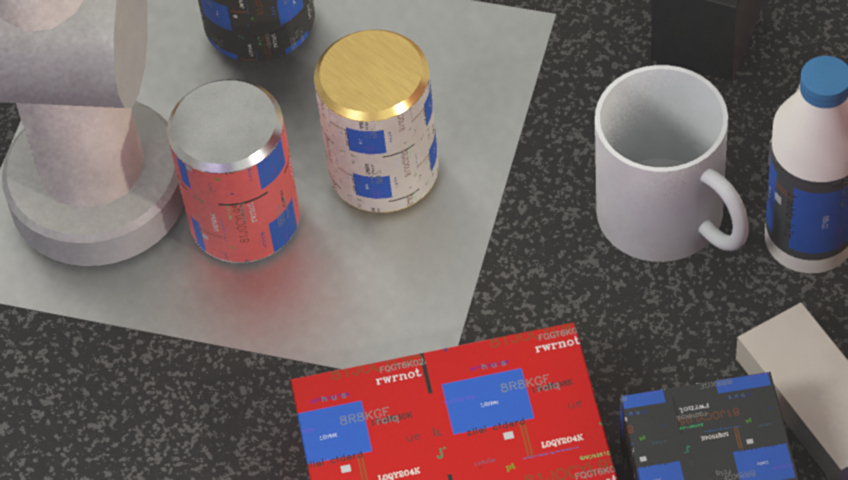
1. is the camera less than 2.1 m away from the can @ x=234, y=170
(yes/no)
Yes.
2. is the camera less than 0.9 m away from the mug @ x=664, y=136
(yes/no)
No.
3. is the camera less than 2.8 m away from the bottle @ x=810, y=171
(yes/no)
Yes.
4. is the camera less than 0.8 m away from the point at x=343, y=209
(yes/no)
No.
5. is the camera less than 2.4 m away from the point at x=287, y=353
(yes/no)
Yes.
